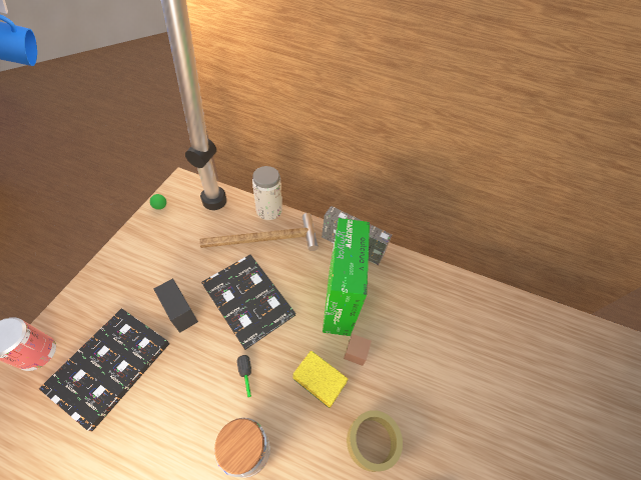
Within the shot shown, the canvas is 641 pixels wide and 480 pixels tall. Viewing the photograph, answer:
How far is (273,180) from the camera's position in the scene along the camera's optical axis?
865 millimetres

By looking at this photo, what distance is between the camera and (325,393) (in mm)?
694

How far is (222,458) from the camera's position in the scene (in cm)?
53.2

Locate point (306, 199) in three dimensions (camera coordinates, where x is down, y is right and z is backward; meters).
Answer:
(-0.145, -0.048, -1.242)

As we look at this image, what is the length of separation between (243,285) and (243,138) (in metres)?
0.527

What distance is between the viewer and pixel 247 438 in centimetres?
54.9

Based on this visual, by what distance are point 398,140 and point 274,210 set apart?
376 millimetres

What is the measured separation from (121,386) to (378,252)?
0.624 metres

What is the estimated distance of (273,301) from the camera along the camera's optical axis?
2.700ft

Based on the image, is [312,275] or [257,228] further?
[257,228]

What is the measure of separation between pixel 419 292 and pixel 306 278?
0.285 meters

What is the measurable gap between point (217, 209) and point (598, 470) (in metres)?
1.034

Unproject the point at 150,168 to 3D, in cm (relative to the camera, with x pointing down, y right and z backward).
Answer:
(-43.2, -102.4, -209.4)

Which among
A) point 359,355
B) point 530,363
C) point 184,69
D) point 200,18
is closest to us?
point 184,69

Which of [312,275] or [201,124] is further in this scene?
[312,275]

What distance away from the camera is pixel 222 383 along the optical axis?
2.373 feet

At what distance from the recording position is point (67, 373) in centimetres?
69.4

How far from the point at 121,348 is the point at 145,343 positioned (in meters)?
0.047

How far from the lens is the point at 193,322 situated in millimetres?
782

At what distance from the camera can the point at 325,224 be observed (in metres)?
0.900

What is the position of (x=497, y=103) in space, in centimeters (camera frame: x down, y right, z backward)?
(-29.4, 38.1, -74.8)

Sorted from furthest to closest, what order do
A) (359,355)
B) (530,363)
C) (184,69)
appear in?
(530,363) → (359,355) → (184,69)

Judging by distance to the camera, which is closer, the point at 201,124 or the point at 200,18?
the point at 201,124
